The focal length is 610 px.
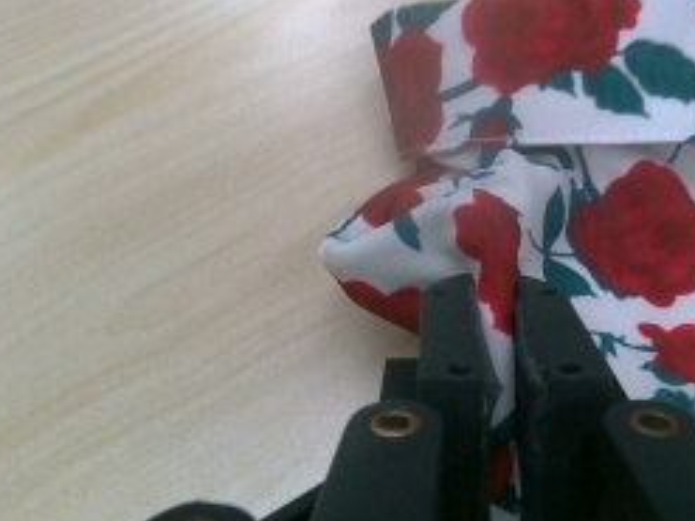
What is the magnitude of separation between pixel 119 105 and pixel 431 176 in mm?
93

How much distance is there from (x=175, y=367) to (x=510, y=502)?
8.3 cm

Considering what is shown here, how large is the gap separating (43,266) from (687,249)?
0.148 m

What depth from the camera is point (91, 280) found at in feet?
0.495

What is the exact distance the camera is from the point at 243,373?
5.34 inches

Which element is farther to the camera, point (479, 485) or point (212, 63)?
point (212, 63)

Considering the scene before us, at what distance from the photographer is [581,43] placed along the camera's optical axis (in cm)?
12.7

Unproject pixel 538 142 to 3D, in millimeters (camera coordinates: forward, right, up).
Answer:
(129, 41, 26)

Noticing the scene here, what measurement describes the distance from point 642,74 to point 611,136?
15 mm

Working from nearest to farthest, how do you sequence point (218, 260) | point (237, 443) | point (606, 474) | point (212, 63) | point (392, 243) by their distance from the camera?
point (606, 474), point (392, 243), point (237, 443), point (218, 260), point (212, 63)

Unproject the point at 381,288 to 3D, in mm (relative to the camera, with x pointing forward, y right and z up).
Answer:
(112, 6, -5)

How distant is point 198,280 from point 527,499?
9.5cm

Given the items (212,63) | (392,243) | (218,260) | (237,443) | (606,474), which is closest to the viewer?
(606,474)

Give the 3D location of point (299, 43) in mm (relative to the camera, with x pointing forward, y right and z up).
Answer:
(180, -13, 61)

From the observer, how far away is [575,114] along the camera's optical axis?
5.02 inches

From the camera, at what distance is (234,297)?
14.4 centimetres

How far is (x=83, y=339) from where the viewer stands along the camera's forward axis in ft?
0.472

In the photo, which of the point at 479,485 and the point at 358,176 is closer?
the point at 479,485

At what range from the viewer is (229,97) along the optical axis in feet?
0.567

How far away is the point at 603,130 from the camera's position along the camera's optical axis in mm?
126

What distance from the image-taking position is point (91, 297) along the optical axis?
0.149 metres

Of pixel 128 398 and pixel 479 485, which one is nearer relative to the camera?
pixel 479 485
